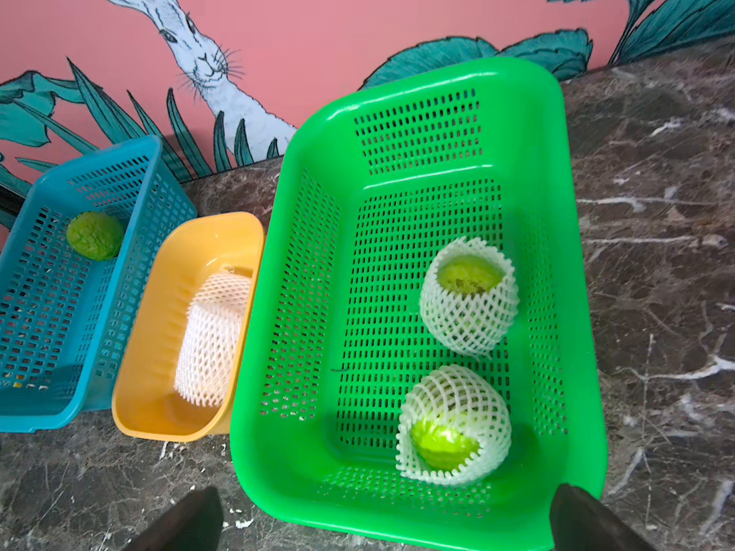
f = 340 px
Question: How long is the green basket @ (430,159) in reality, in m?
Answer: 0.378 m

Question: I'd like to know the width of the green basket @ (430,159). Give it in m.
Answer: 0.263 m

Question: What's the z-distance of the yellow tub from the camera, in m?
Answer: 0.455 m

